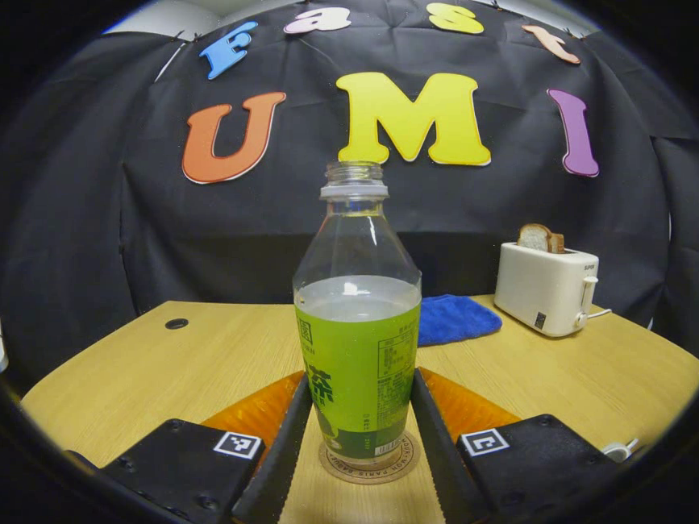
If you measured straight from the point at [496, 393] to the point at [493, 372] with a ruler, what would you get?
46 mm.
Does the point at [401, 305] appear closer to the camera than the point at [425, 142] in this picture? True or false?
True.
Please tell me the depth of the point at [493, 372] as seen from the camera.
261 mm.
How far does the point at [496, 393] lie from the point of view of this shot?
219 mm.
